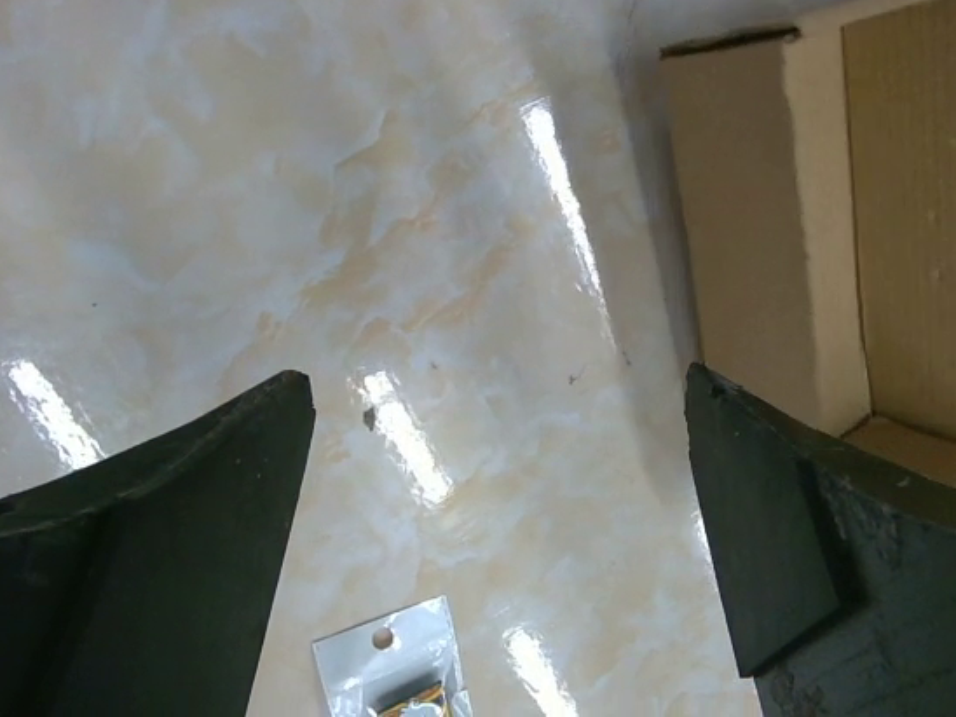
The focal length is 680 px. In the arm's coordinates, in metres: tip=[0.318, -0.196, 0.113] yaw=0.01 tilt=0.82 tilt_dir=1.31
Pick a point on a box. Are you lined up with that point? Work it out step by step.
Box: pixel (855, 142)
Spot straight below the gripper: (421, 330)
Gap right in the image ≈ 0.153 m
Gap up in the image ≈ 0.066 m
Image right, in the arm's axes = (cos(yaw), sin(yaw)) = (cos(0.01), sin(0.01)) = (1.000, 0.010)
Image up, in the arm's axes = (-sin(yaw), cos(yaw)) = (-0.010, 1.000)
Move = gap right × image right + gap up × image up = 0.153 × (1.000, 0.010) + 0.066 × (-0.010, 1.000) = (0.152, 0.068) m
Goal = tip + move = (0.318, -0.196) + (0.152, 0.068) = (0.470, -0.128) m
Distance to move = √(0.152² + 0.068²) = 0.167 m
Lined up (within 0.02 m)? 0.167 ≥ 0.02, so no
